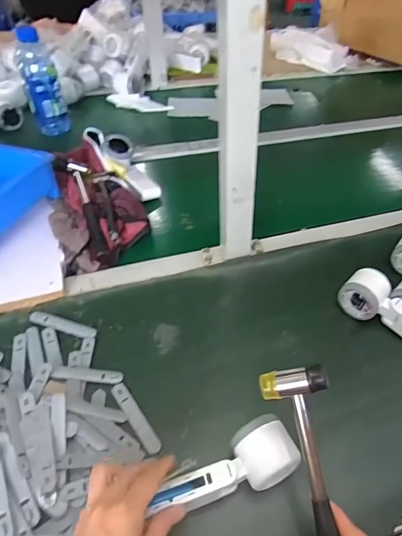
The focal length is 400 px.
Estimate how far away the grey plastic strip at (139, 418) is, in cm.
46.2
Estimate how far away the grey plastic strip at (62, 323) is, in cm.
54.2
